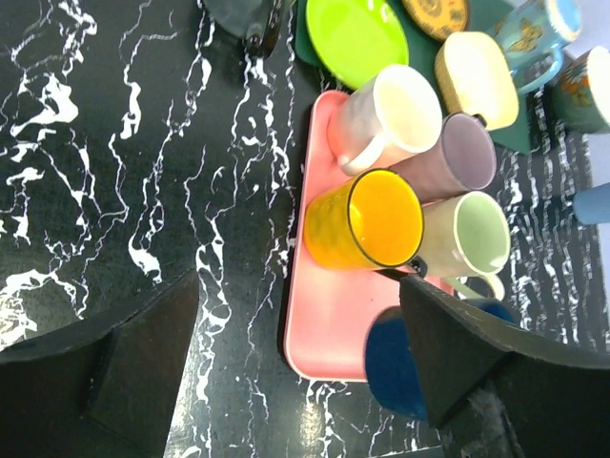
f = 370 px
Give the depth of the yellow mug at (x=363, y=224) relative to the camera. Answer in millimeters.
approximately 394 millimetres
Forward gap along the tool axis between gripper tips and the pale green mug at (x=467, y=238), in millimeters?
approximately 188 millimetres
